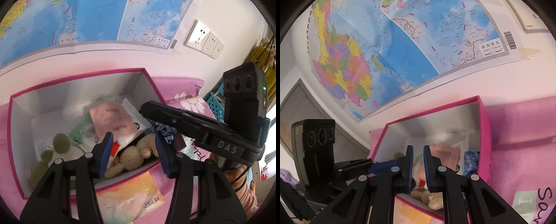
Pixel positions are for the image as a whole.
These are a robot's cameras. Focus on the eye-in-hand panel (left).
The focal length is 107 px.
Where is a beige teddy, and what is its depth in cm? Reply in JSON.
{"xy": [134, 156], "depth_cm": 15.6}
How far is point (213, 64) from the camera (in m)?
0.355
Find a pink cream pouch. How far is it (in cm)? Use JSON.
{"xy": [112, 120], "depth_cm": 18.3}
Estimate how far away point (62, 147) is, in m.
0.118
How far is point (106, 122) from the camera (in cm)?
17.8
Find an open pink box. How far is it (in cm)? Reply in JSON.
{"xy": [77, 76], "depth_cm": 15.5}
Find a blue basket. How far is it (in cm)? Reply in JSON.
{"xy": [215, 105], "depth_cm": 64.1}
